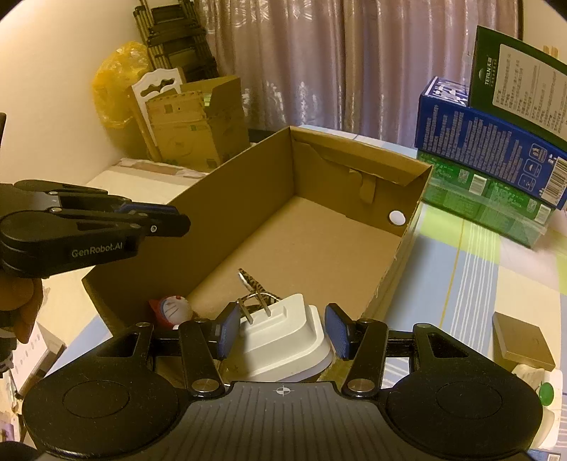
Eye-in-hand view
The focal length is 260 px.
What's the z-distance of pixel (192, 160) from the camera (centimeters)?
Answer:
I'd say 112.8 cm.
Which of pixel (454, 284) and pixel (109, 360) is the camera farther from?
Answer:
Pixel (454, 284).
How far is pixel (269, 78) from pixel (192, 160) (centimeters)?
Answer:
Roughly 76.0 cm.
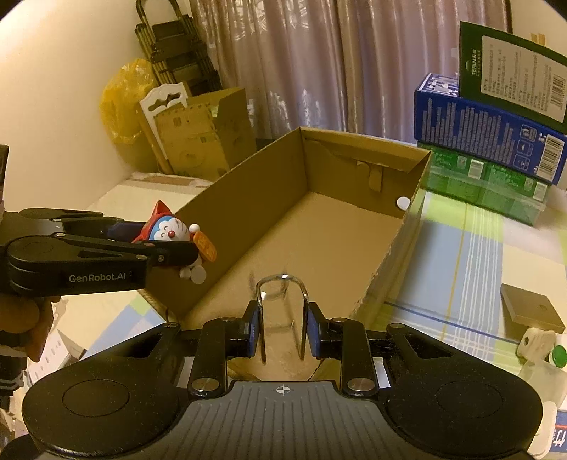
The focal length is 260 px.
What's the z-distance of pixel (106, 213) from the camera (centimeters)?
Answer:
I'd say 114.2 cm.
Which of pixel (173, 145) and pixel (273, 219) is the camera farther from?
Answer:
Pixel (173, 145).
How far is pixel (207, 285) from pixel (106, 213) (centimeters)?
Answer:
Roughly 115.3 cm.
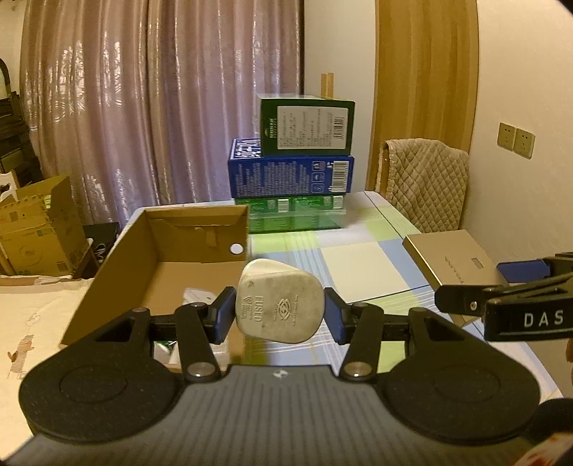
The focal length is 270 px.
What's the z-distance of pixel (422, 284) from the camera (centimeters)?
Answer:
I'd say 47.8 cm.
Which of pixel (387, 89) and pixel (231, 56) is the camera farther from?
Answer:
Pixel (231, 56).
How far is pixel (422, 284) from pixel (225, 304) (centimeters)?
Answer:
Roughly 48.2 cm.
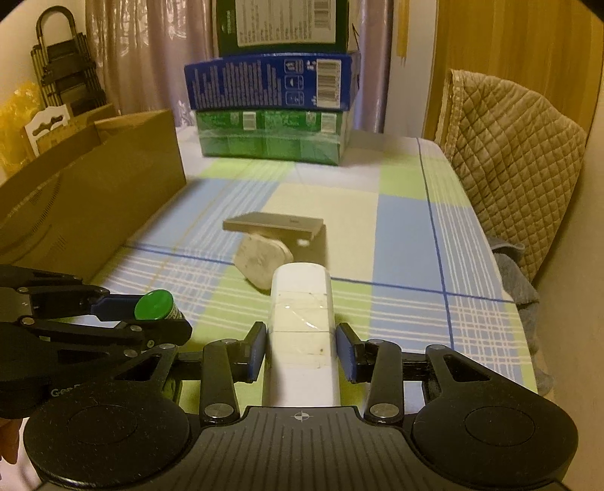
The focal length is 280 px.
What's the z-distance of pixel (278, 215) from the camera (centimeters)?
Answer:
I'd say 32.1 cm.
Which of pixel (308, 310) and pixel (513, 192) is the camera farther from?
Answer:
Pixel (513, 192).
How far is pixel (259, 143) from pixel (278, 215) (centimeters)?
Answer:
Roughly 19.8 cm.
